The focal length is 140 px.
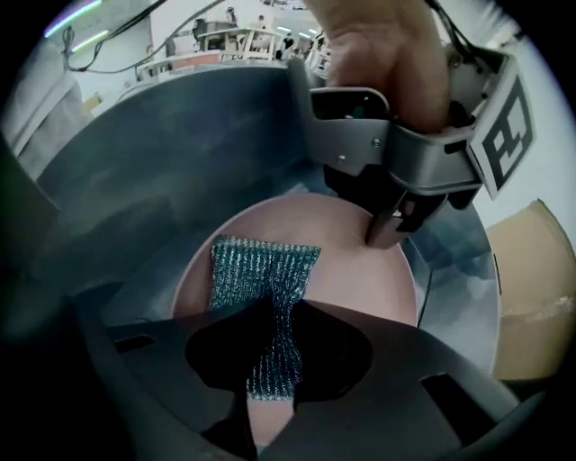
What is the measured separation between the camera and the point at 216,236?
100 millimetres

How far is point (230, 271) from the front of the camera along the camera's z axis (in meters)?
0.10

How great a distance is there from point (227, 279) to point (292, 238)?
71mm

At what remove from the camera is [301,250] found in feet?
0.37

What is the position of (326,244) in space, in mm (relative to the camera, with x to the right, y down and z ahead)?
(44, 19, 148)

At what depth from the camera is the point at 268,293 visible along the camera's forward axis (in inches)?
4.11

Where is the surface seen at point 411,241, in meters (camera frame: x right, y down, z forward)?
(0.229, 0.026, 0.197)

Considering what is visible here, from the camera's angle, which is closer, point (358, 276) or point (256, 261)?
point (256, 261)

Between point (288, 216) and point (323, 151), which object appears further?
point (288, 216)

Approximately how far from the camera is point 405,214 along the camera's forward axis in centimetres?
8.3

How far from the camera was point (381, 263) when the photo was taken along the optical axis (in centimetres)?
14.5

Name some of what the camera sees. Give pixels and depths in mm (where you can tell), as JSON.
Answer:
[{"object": "teal mesh scrubber", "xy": [263, 271]}, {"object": "pink plate", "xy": [355, 271], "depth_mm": 147}]

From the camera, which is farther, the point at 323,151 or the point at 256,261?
the point at 256,261

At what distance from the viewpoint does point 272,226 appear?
0.407 feet

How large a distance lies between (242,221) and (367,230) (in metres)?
0.13

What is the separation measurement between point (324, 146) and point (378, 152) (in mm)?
30

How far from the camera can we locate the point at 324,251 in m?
0.15

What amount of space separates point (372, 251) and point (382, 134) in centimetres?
13.5
